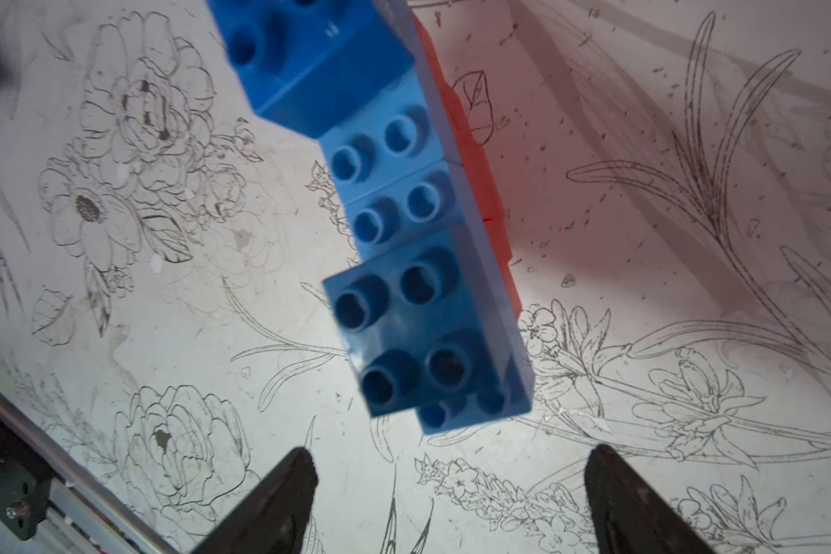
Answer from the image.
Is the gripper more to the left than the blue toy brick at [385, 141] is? nope
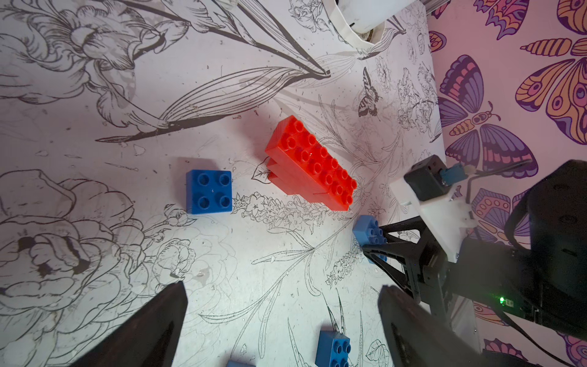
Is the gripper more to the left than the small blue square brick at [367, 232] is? yep
